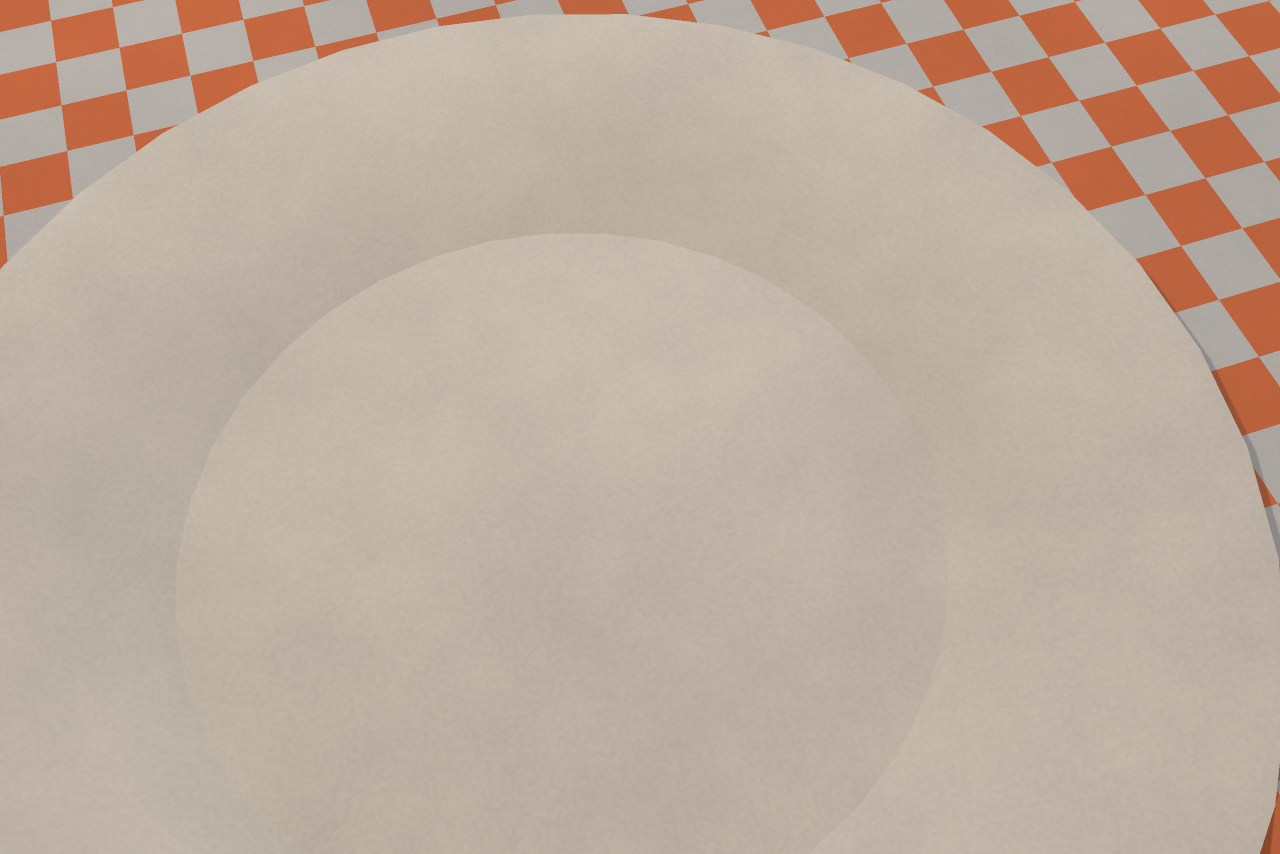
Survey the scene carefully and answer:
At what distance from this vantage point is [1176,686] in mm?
172

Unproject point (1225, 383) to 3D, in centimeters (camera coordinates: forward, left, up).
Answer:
(21.3, -10.2, 0.8)

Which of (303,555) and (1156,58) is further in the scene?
(1156,58)

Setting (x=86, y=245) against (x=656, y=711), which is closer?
(x=656, y=711)

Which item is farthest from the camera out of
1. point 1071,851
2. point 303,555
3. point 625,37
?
point 625,37

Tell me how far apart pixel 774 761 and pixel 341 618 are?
0.07 meters

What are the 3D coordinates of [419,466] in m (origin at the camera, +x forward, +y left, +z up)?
(0.201, 0.036, -0.007)

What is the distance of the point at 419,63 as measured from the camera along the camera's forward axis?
0.23 metres

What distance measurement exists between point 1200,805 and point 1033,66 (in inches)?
6.02

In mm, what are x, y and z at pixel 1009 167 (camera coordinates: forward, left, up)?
(218, -66, 46)

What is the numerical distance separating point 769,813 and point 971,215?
109mm

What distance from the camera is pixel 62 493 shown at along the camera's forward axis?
0.19 meters

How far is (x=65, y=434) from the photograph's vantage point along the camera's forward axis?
197 millimetres

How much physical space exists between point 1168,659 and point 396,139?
0.16 meters

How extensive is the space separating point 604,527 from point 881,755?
0.179 ft

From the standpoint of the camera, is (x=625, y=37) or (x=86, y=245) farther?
(x=625, y=37)

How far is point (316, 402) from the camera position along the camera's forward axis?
208 mm

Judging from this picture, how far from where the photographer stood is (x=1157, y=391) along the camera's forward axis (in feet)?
0.64

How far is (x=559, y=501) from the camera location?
7.79 inches

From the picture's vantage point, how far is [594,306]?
0.713ft

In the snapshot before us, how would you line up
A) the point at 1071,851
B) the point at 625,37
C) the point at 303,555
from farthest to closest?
the point at 625,37, the point at 303,555, the point at 1071,851

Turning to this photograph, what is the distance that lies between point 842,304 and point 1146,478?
0.190 ft

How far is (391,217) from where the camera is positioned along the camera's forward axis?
0.22 meters
